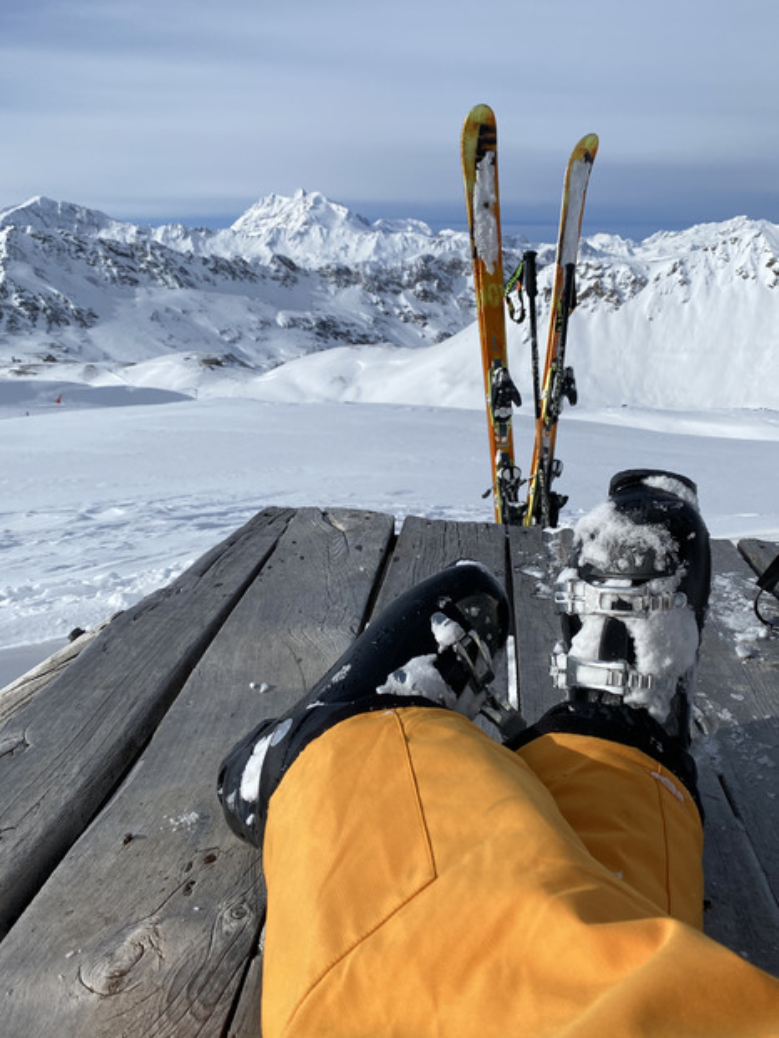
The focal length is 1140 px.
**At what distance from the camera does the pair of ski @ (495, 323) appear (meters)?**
That's 3.81 meters.

